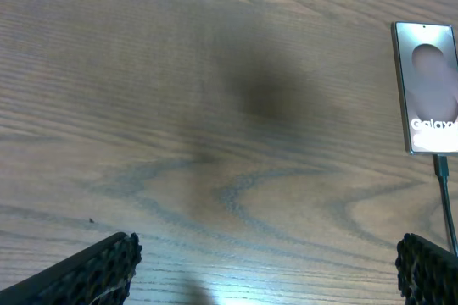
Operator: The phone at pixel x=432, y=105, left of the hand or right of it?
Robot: Right for the phone at pixel x=432, y=105.
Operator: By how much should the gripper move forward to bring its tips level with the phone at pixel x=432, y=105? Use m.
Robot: 0.229 m along the approach axis.
